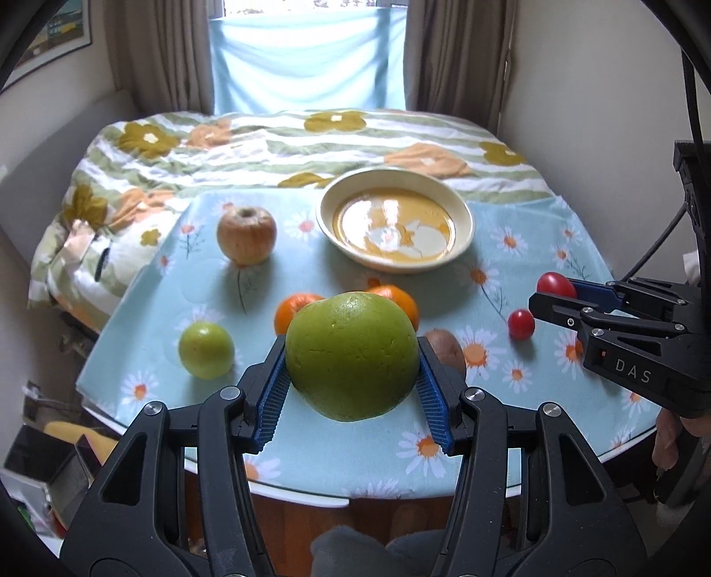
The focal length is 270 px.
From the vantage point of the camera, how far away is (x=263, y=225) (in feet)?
0.922

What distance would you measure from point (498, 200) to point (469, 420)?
78.4cm

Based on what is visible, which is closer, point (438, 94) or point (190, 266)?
point (190, 266)

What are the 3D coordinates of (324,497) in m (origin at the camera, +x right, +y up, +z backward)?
(-0.023, -0.178, -0.159)

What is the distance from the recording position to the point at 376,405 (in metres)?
0.081

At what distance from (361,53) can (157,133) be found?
1134 mm

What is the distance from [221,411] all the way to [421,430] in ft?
0.622

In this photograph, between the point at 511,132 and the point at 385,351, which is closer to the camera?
the point at 385,351

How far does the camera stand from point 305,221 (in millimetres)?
365

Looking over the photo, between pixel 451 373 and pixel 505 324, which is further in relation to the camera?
pixel 505 324

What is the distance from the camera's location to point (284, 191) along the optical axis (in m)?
0.413

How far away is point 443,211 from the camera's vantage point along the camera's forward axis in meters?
0.371

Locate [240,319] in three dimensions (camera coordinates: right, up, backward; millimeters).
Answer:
(-119, -51, -267)

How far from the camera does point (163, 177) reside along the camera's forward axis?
0.815 meters

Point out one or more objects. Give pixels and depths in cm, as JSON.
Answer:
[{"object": "daisy-print cloth", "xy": [320, 448], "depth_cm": 18.7}]

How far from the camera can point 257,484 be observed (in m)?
0.162

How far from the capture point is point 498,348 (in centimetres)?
24.5

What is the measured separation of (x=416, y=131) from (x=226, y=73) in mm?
1155
